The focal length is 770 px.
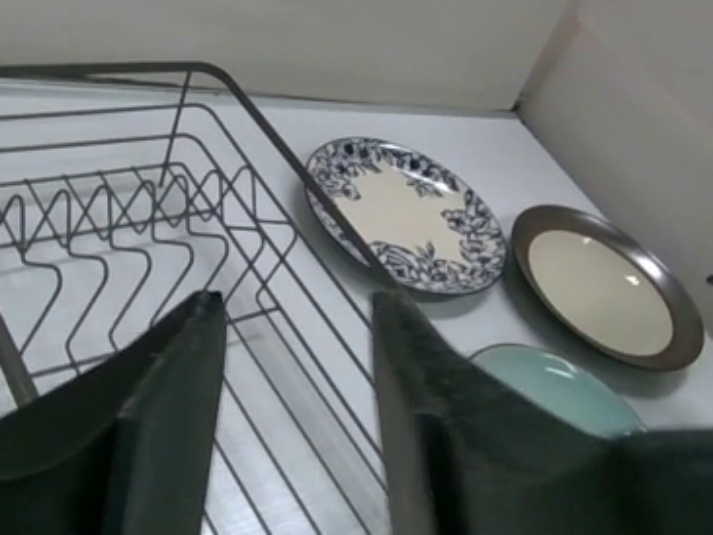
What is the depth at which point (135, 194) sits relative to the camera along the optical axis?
0.635m

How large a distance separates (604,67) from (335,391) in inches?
25.82

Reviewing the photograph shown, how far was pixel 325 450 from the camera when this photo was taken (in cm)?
53.6

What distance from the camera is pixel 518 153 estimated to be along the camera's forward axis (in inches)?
38.72

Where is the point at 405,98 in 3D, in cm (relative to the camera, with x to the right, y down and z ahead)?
(6.2, -21.9, 97.9)

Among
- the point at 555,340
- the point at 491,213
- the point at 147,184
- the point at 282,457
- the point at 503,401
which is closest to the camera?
the point at 503,401

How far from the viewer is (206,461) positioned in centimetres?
12.8

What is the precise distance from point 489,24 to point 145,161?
0.498 meters

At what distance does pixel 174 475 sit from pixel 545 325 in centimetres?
67.6

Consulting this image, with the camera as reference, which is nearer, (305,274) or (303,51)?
(305,274)

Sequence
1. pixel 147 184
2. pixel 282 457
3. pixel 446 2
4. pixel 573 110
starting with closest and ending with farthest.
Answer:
pixel 282 457 < pixel 147 184 < pixel 446 2 < pixel 573 110

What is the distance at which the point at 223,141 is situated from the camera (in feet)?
2.440

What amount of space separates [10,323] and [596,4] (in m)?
0.817

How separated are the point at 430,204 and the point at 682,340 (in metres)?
0.289

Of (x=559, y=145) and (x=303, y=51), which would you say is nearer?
(x=303, y=51)

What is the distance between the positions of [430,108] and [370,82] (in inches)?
4.75

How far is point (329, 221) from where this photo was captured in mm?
699

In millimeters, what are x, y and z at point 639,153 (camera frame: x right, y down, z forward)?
(354, -144, 962)

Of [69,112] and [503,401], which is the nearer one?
[503,401]

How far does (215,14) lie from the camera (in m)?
0.753

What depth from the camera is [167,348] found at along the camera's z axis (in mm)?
108

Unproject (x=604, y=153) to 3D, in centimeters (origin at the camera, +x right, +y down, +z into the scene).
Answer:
(32.4, -15.1, 100.7)

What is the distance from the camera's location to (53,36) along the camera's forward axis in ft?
2.252
